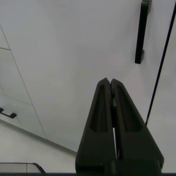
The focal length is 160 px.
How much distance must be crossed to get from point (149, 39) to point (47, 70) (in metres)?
0.273

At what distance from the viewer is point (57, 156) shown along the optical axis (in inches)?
29.65

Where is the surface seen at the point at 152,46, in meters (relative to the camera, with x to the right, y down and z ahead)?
(0.108, -0.069, 0.259)

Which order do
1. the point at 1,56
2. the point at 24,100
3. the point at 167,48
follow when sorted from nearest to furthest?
the point at 167,48
the point at 1,56
the point at 24,100

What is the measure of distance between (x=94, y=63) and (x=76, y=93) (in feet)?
0.390

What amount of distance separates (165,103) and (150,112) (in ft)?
0.145

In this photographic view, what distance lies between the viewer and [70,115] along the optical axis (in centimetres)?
51.0

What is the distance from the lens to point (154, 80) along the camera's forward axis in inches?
11.60

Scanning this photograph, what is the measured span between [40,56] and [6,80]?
24.1 centimetres

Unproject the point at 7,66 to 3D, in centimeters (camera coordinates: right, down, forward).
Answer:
(-25.1, -6.8, 51.2)

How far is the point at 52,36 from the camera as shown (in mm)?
350

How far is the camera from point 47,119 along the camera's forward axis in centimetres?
60.4

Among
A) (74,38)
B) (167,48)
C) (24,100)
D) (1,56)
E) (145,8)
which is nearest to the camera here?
(145,8)

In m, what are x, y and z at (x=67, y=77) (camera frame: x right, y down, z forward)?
(-0.052, -0.026, 0.407)

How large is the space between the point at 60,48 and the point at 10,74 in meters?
0.267

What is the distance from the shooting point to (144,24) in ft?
0.726

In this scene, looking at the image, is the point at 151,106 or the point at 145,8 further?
the point at 151,106

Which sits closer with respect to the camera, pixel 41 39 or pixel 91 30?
pixel 91 30

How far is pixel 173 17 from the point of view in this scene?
223 mm

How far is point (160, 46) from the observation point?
0.828 ft

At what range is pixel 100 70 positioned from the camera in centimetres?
34.3

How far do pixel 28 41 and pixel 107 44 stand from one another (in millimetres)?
212

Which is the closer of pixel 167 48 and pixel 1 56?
pixel 167 48
